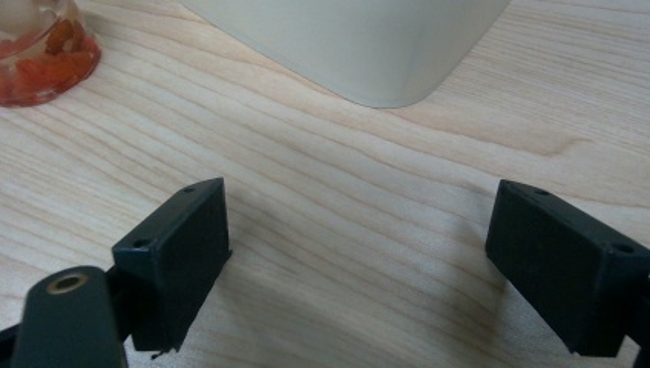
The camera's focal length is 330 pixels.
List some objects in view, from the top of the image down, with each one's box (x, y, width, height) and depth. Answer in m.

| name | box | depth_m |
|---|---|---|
| clear jar with red contents | [0, 0, 101, 107] | 0.122 |
| white plastic container | [182, 0, 327, 107] | 0.106 |

